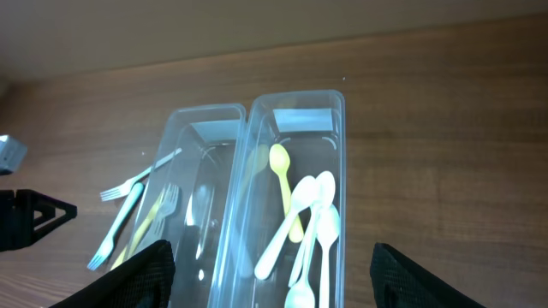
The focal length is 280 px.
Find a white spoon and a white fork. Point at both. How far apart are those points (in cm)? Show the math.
White spoon: at (305, 192), depth: about 40.2 cm
White fork: at (104, 252), depth: about 46.6 cm
Gap across the image: about 35.1 cm
Depth gap = 46.6 - 40.2 = 6.4 cm
Straight-line distance = sqrt(gap across the image^2 + depth gap^2) = sqrt(35.1^2 + 6.4^2) = 35.7 cm
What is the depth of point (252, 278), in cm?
38.7
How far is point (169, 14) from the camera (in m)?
0.556
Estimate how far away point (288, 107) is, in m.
0.413
